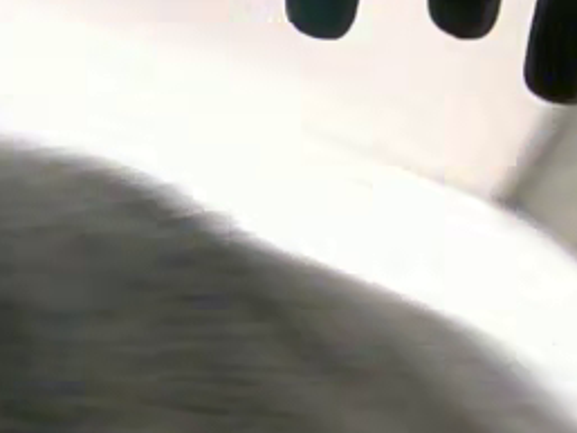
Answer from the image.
How far back from the lens is pixel column 275, row 21 (cm)? No need to be exact. Digits only.
Answer:
69
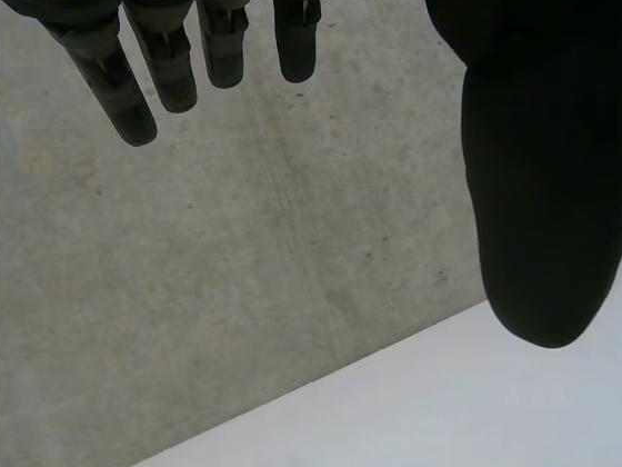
How far back from the lens is pixel column 471, row 349 (cm)? No need to be exact. Digits only.
Answer:
59
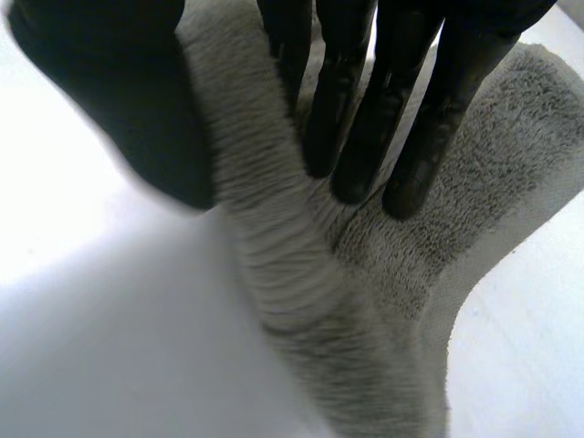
How far back from the lens is pixel column 533, row 368 (cm)? No need to be exact. Digits only.
Answer:
19
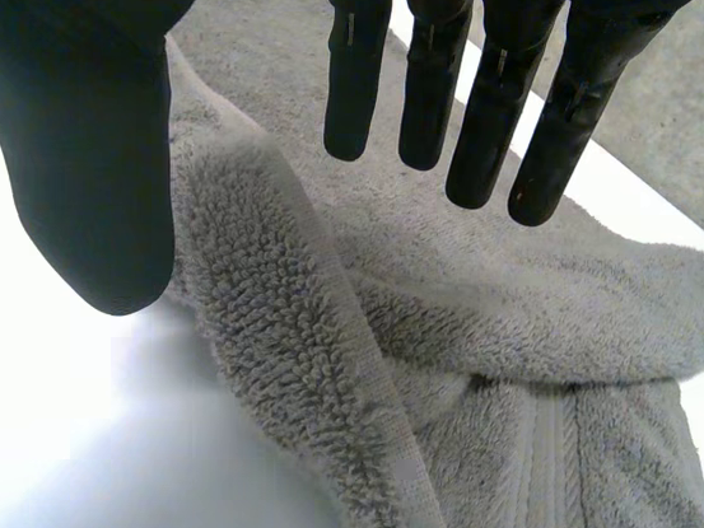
How far back from the lens is pixel column 632, row 500 (cm)? No need to be exact. Digits only.
Answer:
19
